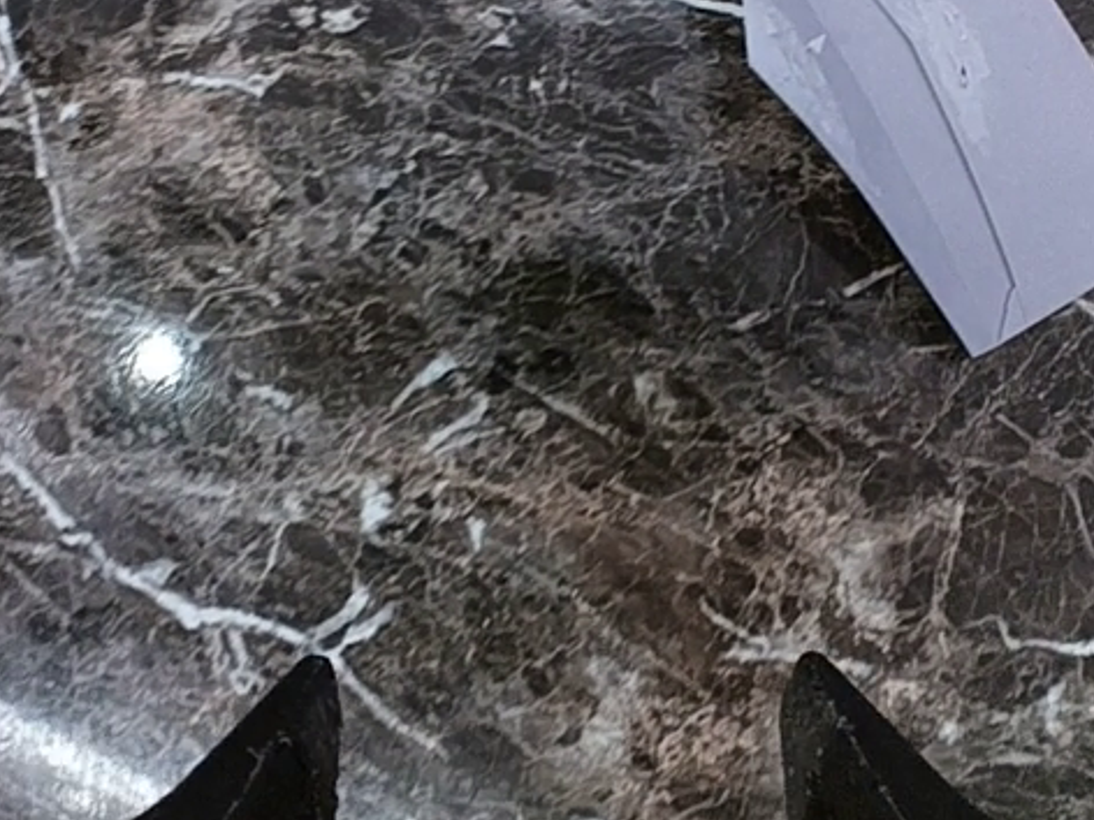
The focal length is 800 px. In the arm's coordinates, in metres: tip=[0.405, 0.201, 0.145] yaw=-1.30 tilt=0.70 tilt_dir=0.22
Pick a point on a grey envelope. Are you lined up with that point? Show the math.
Grey envelope: at (907, 31)
Spot straight below the gripper: (543, 586)
Gap right in the image ≈ 0.133 m
Gap up in the image ≈ 0.186 m
Image right, in the arm's axes = (cos(yaw), sin(yaw)) = (cos(-1.30), sin(-1.30)) = (0.267, -0.964)
Image up, in the arm's axes = (-sin(yaw), cos(yaw)) = (0.964, 0.267)
Move = gap right × image right + gap up × image up = 0.133 × (0.267, -0.964) + 0.186 × (0.964, 0.267) = (0.215, -0.079) m
New position = tip + move = (0.405, 0.201) + (0.215, -0.079) = (0.620, 0.122) m
Distance to move = √(0.215² + (-0.079)²) = 0.229 m
Lined up (within 0.02 m)? 0.229 ≥ 0.02, so no
